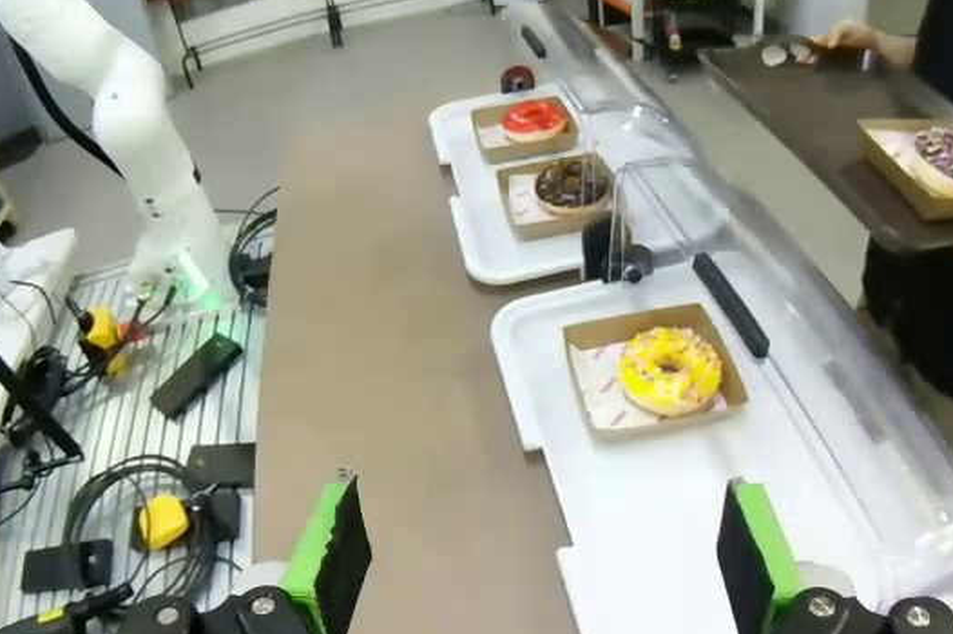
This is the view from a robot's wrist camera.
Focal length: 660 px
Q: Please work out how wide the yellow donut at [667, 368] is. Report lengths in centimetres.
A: Around 9.2 centimetres
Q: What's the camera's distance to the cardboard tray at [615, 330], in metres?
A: Around 0.638 metres
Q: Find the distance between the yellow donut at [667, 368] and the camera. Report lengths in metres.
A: Around 0.602 metres
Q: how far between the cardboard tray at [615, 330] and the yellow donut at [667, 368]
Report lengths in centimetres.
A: Around 6.7 centimetres
